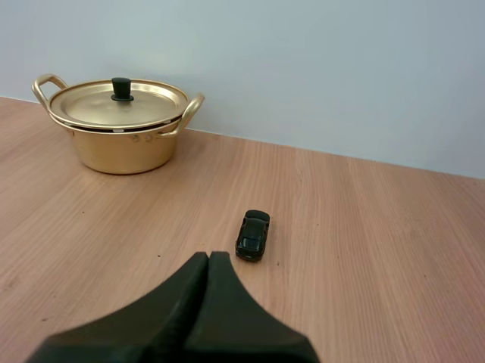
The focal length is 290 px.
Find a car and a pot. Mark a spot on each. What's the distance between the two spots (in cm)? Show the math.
Car: pixel (253, 235), depth ≈ 28.1 cm
Pot: pixel (121, 124), depth ≈ 32.2 cm
Gap in the image plane ≈ 18.5 cm
Depth gap = 32.2 − 28.1 = 4.1 cm
Total distance = √(gap in the image plane² + depth gap²) = √(18.5² + 4.1²) = 18.9 cm
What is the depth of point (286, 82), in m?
0.43
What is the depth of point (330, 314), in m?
0.24
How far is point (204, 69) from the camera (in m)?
0.44
